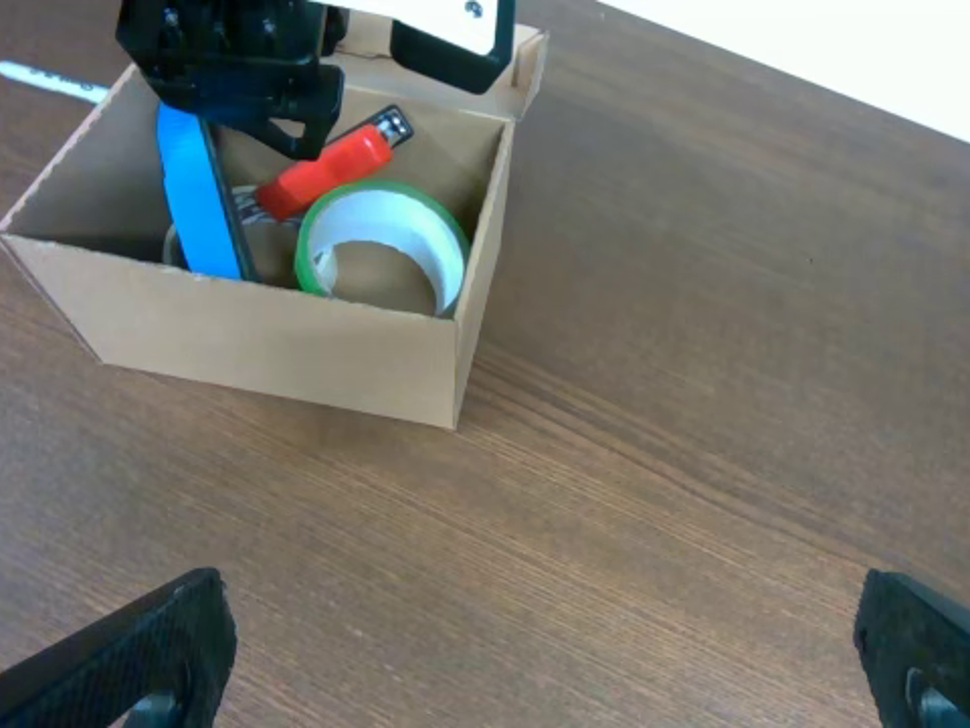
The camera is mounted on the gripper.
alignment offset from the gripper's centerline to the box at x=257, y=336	13 centimeters to the left, 4 centimeters down
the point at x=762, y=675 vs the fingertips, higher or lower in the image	lower
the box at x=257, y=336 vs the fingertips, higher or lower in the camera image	higher
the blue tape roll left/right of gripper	left
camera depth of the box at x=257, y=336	30 centimeters
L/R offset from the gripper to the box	13 centimeters to the left
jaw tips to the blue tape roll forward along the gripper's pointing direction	24 centimeters
